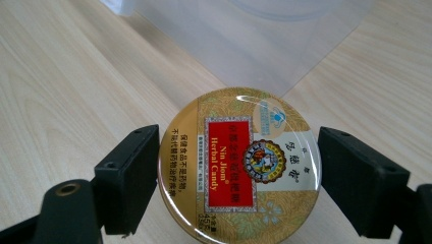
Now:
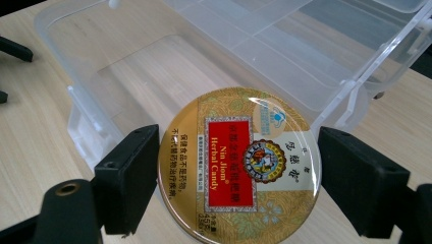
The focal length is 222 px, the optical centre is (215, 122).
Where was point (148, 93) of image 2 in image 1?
out of view
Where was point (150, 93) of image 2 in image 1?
out of view
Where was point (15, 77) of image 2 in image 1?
out of view
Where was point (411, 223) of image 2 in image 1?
on the gripper
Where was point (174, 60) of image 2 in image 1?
out of view
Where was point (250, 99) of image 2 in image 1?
moved
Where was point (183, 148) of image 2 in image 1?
moved
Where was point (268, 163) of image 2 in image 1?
moved
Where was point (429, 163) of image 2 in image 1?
out of view
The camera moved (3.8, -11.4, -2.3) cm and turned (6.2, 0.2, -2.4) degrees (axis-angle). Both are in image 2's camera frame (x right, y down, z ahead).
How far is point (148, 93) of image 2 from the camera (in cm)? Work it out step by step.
Match in image 1: out of view, so can't triangulate
Depth ≈ 31.7 cm
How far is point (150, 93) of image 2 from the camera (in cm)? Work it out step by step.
Match in image 1: out of view, so can't triangulate
Depth ≈ 31.7 cm
